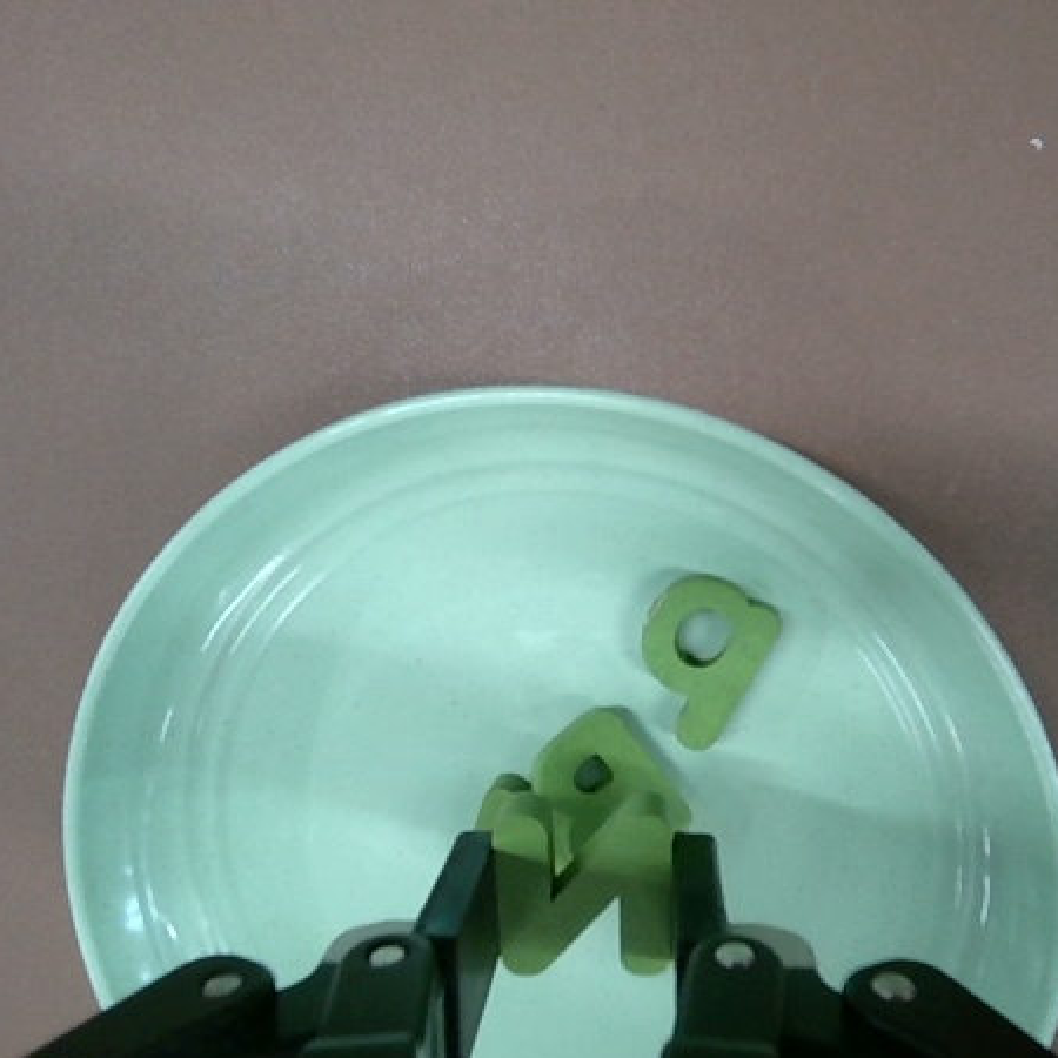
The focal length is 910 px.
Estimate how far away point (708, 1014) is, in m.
0.104
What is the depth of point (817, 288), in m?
0.177
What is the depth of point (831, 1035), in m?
0.109
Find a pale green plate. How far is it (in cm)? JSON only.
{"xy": [422, 588], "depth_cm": 19.2}
